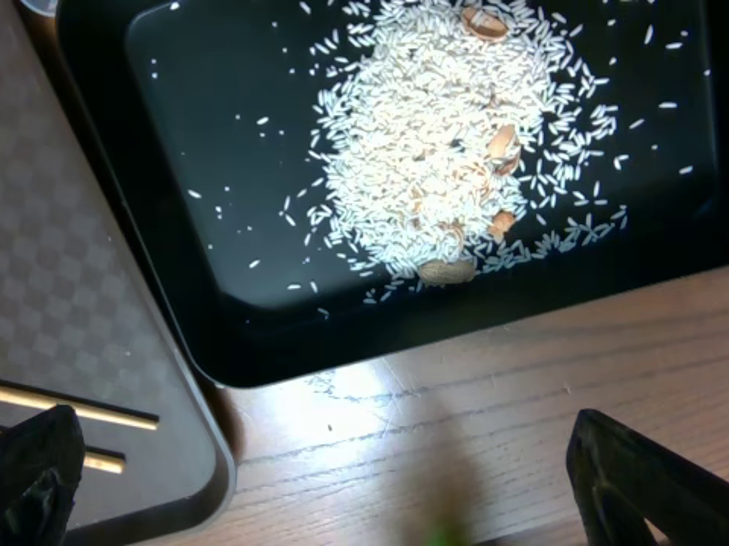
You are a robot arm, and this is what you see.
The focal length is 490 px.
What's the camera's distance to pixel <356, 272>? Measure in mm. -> 257 millimetres
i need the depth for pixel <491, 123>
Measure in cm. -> 23.5 centimetres
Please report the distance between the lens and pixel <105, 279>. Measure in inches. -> 9.9 inches
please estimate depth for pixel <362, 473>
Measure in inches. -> 11.8 inches
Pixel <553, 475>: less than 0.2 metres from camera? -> No
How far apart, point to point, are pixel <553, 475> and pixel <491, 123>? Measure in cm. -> 21.0 centimetres
